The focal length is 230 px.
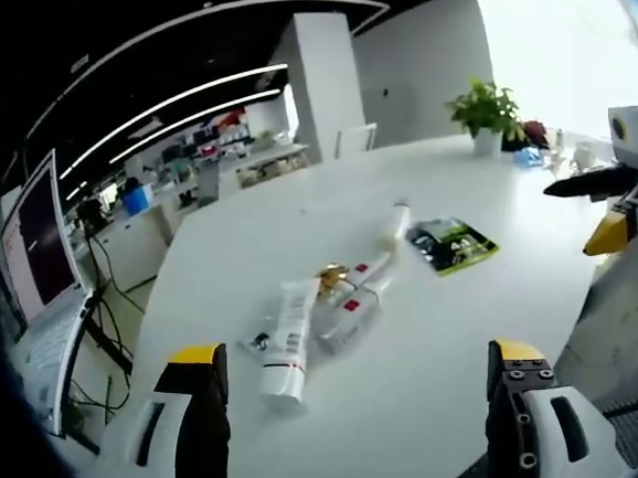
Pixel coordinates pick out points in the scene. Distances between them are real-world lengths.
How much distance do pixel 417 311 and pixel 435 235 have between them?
0.17 metres

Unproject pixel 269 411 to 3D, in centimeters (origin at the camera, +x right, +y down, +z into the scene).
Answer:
(-5.5, 17.0, 18.4)

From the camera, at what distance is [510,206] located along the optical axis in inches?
15.31

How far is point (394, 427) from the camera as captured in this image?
143mm

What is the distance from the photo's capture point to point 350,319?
0.24m

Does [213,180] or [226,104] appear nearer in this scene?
[213,180]

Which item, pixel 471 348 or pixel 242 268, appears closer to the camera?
pixel 471 348

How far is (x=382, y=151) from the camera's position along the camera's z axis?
44.40 inches

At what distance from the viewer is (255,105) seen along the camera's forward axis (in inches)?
190.77

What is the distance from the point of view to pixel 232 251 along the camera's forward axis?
1.702 feet

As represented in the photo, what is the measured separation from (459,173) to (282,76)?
17.948ft

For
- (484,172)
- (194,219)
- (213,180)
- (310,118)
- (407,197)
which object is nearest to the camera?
(407,197)

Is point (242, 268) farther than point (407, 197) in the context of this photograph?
No

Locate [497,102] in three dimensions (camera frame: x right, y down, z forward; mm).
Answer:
(729, -601, 649)

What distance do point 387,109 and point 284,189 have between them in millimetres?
2703

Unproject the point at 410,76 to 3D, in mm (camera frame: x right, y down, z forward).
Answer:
(1040, -2014, 2209)

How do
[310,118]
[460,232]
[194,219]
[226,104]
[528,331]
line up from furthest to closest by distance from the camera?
1. [226,104]
2. [310,118]
3. [194,219]
4. [460,232]
5. [528,331]

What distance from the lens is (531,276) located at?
222mm

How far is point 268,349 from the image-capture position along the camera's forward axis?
0.742ft

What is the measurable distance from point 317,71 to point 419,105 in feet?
4.25

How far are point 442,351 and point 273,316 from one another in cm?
21.8

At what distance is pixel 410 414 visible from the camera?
149 millimetres

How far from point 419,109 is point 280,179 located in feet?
7.55
